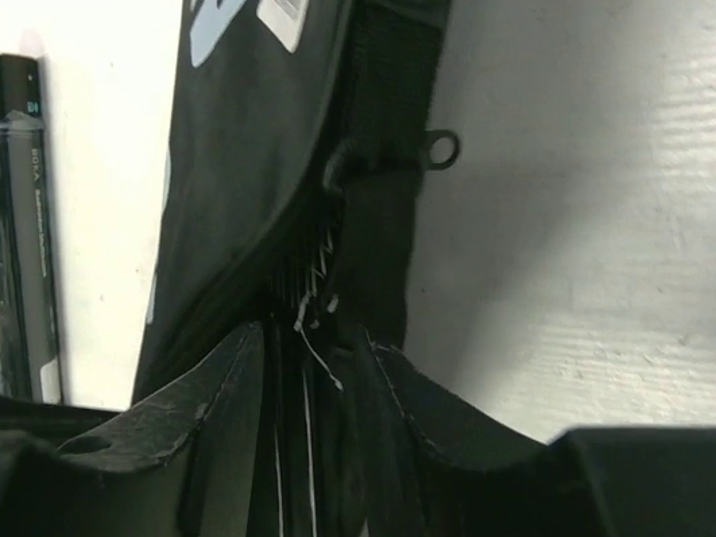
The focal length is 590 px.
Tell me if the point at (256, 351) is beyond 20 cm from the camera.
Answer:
no
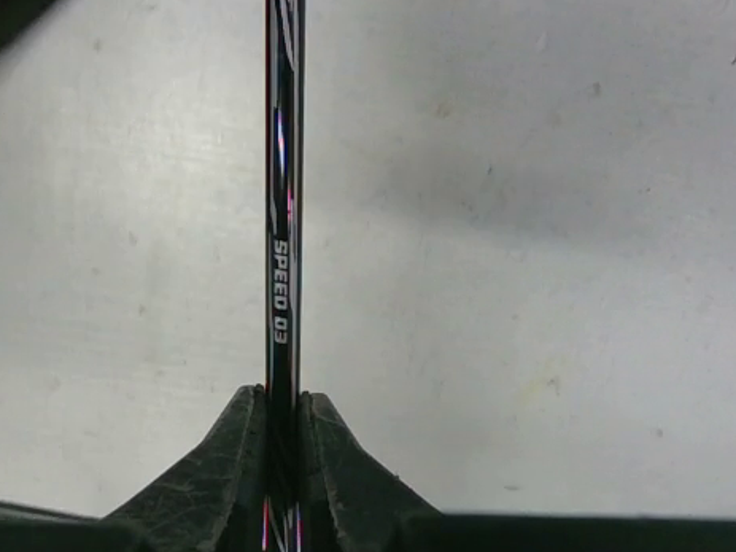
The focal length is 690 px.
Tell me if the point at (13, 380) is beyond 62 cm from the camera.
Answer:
no
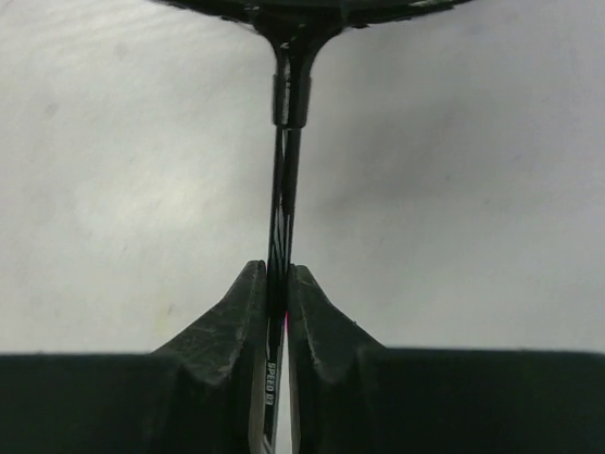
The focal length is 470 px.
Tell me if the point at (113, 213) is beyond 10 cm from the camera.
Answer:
yes
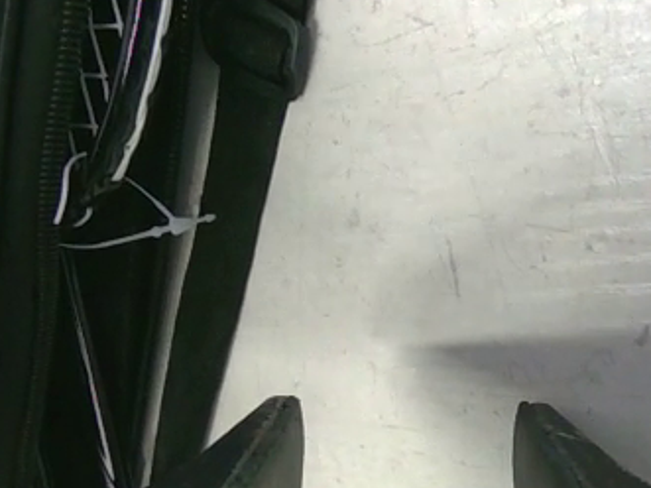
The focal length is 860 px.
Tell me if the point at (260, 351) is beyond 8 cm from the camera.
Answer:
yes
